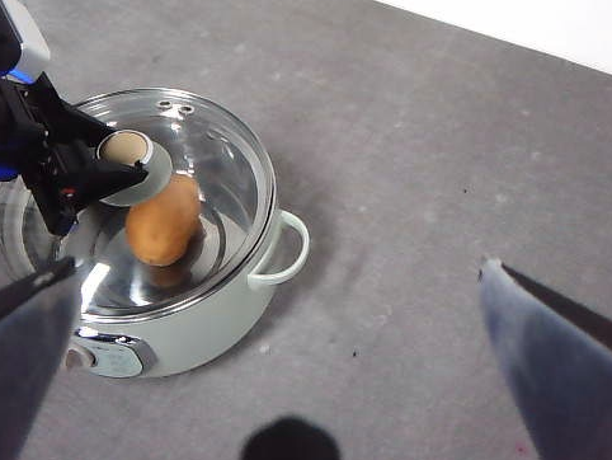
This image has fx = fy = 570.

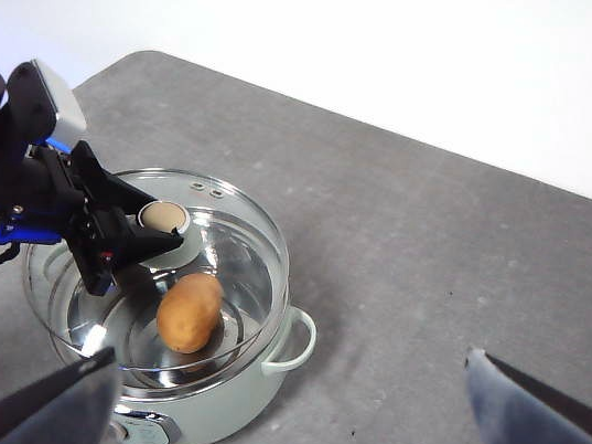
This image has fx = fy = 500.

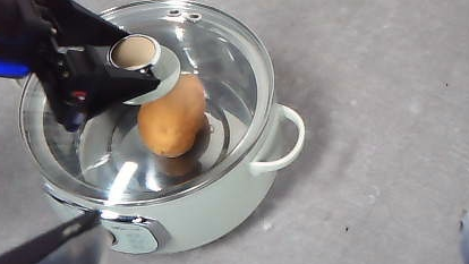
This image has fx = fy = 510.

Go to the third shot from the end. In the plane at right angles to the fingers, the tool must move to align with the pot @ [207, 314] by 2.3 in left and 8.2 in down.
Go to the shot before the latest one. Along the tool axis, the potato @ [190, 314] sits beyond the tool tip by 13.9 in.
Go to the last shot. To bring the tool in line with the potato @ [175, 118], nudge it left.
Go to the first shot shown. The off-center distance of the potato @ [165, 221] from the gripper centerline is 4.2 in left.
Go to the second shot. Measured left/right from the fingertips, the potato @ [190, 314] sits 4.3 in left.
